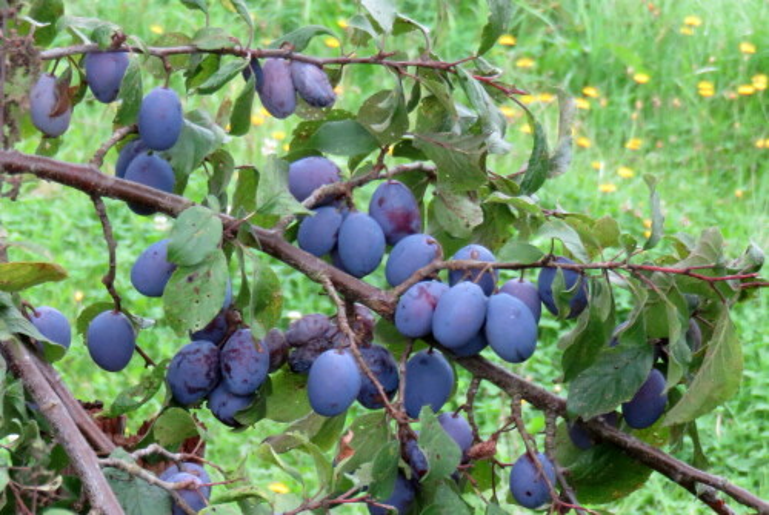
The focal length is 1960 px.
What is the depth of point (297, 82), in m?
1.051
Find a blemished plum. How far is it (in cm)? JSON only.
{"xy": [332, 383], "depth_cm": 96.9}
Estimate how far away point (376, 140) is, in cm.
105.4
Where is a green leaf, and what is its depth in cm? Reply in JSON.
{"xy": [712, 375], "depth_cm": 101.0}
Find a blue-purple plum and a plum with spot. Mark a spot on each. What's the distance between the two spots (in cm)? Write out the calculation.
Blue-purple plum: at (428, 382), depth ≈ 102.0 cm
Plum with spot: at (459, 314), depth ≈ 96.6 cm
Gap in the image plane ≈ 3.9 cm
Depth gap = 102.0 - 96.6 = 5.4 cm
Distance = √(gap in the image plane² + depth gap²) = √(3.9² + 5.4²) = 6.7 cm
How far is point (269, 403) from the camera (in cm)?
107.6
